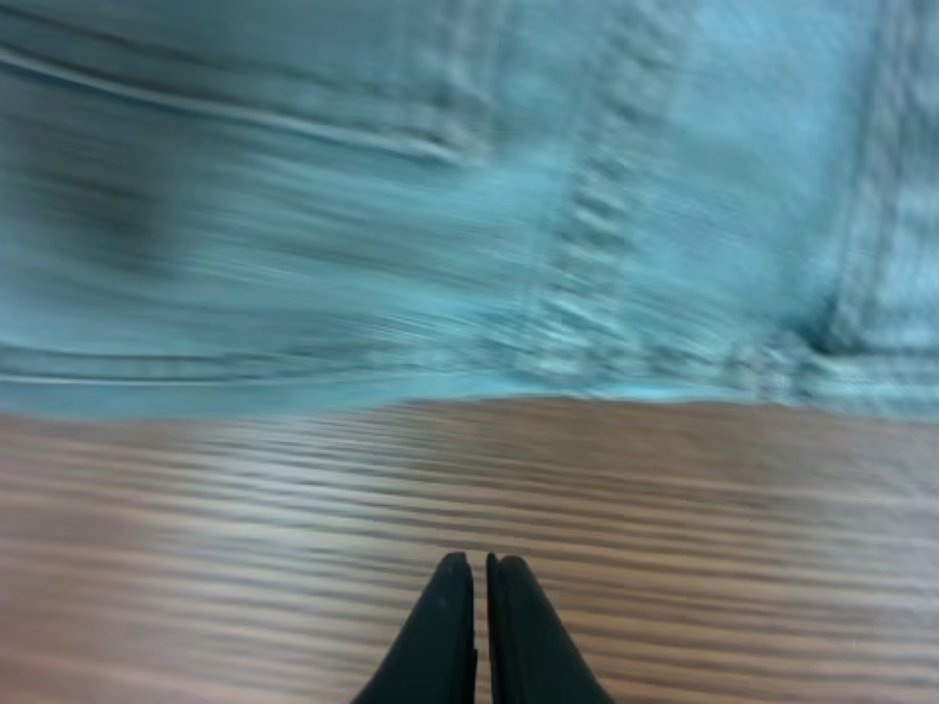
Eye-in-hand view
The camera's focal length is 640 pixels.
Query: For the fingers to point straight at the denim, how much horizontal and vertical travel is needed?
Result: 2.5 inches to the left, then 1.5 inches up.
